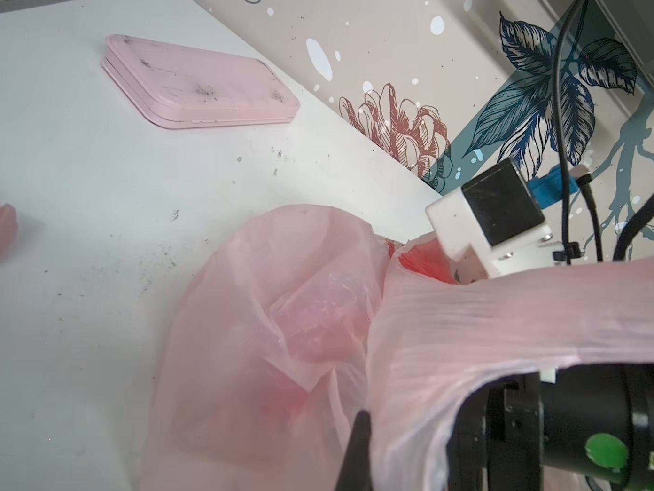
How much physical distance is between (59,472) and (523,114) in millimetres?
700

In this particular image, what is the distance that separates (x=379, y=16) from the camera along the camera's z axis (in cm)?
49.6

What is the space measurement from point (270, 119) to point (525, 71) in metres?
0.45

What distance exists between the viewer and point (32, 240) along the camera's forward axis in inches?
8.32

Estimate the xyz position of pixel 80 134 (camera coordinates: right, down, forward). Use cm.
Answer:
(-18.5, -7.9, 27.1)

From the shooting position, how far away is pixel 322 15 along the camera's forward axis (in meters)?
0.51

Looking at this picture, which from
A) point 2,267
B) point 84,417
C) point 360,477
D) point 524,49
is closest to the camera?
point 360,477

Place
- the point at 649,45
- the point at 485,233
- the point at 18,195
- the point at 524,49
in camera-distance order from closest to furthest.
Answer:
the point at 485,233 < the point at 18,195 < the point at 649,45 < the point at 524,49

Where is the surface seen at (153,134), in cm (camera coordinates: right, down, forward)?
(-15.2, -9.3, 31.0)

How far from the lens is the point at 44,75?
285 millimetres

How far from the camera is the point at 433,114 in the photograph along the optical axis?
0.57 m

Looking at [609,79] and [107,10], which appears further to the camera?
[609,79]

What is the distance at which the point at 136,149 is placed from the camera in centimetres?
29.1

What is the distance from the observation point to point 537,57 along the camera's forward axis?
49.0 cm

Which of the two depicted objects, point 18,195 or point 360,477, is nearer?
point 360,477

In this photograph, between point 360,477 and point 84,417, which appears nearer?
point 360,477

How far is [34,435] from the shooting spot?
165 millimetres

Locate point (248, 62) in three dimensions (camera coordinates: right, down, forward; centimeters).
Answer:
(-9.8, -22.1, 42.6)

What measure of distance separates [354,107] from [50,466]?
1.853ft

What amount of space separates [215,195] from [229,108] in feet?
0.33

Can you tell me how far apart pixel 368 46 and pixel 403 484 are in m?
0.58

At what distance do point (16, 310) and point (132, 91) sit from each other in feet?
0.66

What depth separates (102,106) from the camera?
0.979ft
